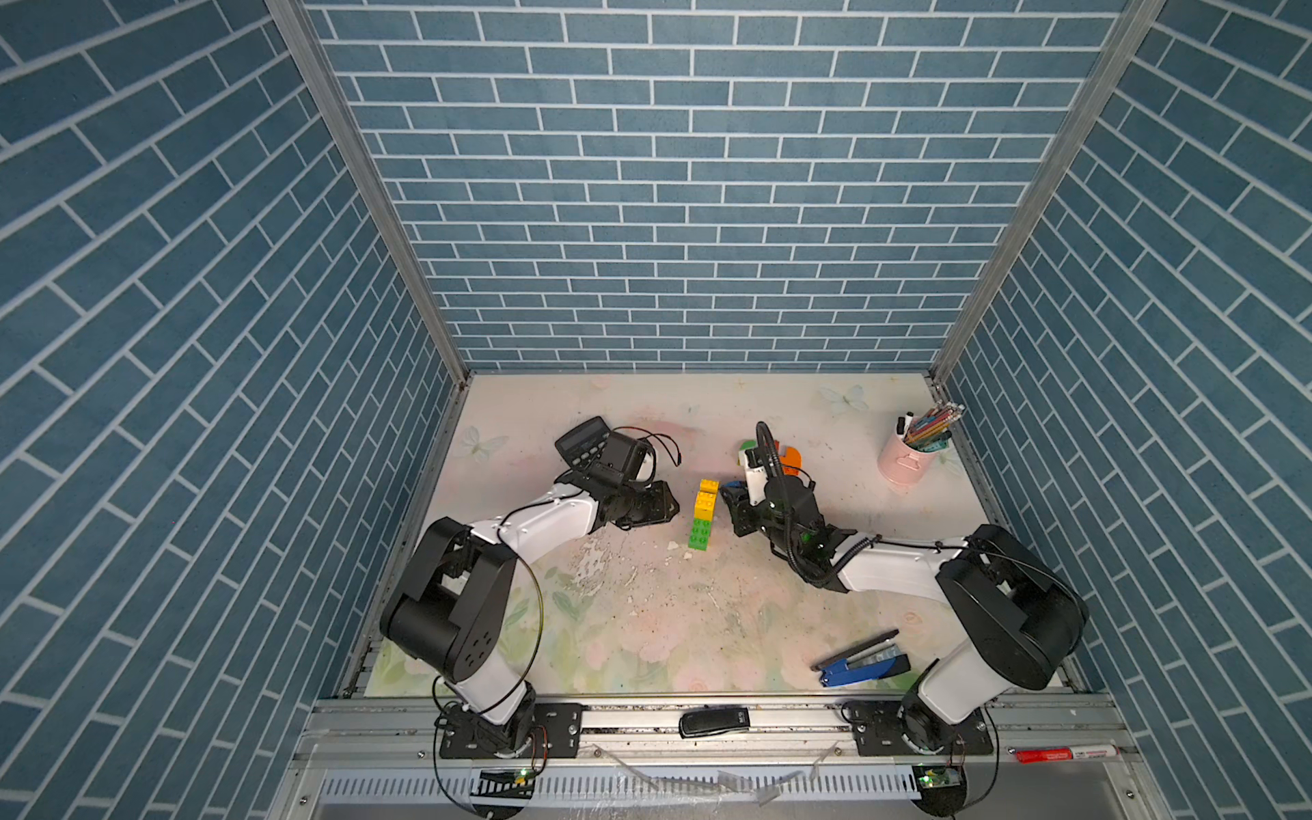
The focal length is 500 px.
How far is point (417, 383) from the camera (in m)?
1.09
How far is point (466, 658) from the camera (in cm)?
45.8
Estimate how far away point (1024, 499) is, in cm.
97.6
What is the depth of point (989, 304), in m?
1.09
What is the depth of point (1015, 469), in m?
1.01
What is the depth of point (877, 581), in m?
0.61
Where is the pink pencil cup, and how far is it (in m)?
(904, 464), 0.983 m
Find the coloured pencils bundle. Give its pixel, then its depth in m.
(928, 432), 0.970 m
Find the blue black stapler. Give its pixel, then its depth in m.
(863, 663), 0.801 m
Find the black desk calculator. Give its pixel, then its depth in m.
(570, 447), 1.058 m
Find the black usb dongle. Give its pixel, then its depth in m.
(707, 720), 0.733 m
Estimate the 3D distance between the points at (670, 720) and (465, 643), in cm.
45.6
